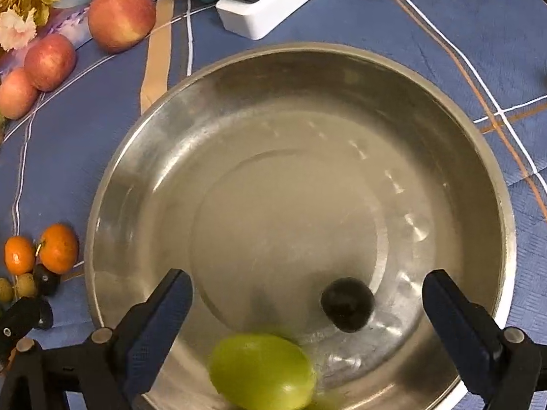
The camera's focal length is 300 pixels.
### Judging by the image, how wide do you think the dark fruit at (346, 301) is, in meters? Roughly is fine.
0.02 meters

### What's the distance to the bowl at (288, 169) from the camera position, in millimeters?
178 millimeters

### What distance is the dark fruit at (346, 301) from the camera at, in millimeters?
125 millimeters

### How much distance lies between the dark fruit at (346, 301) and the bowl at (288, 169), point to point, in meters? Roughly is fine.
0.09 meters

